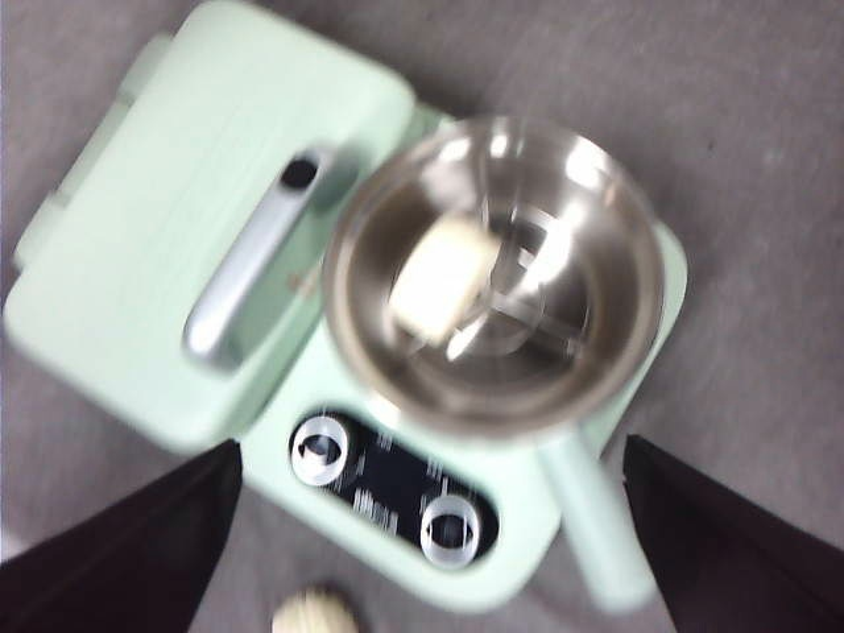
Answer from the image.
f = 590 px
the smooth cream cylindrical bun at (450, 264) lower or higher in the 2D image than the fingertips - higher
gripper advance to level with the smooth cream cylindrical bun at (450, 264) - 0.172 m
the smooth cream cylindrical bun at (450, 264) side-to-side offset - 0.008 m to the right
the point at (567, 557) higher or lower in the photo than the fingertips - lower
